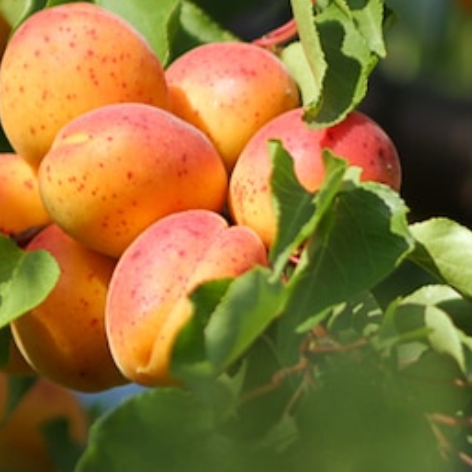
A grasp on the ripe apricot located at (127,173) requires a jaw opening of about 4 centimetres.
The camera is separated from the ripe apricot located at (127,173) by 61 centimetres.
